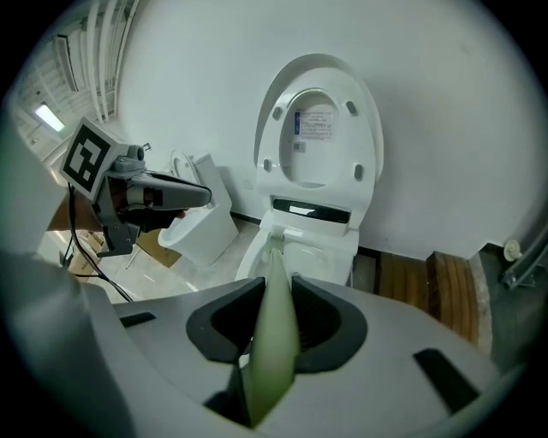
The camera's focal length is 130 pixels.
Question: So how far away from us is the spot at pixel column 354, row 198 in this picture?
Answer: About 34.6 centimetres from the camera.

Question: So how far away from us is the spot at pixel column 192, row 150 in this picture?
Answer: About 96.4 centimetres from the camera.

Question: So how far away from us is the spot at pixel column 260, row 247 in this picture?
Answer: About 53.0 centimetres from the camera.

Question: So how far away from us is the spot at pixel column 240, row 128 in this picture?
Answer: About 62.9 centimetres from the camera.

Question: So how far away from us is the spot at pixel column 270, row 99 in this picture?
Answer: About 35.6 centimetres from the camera.

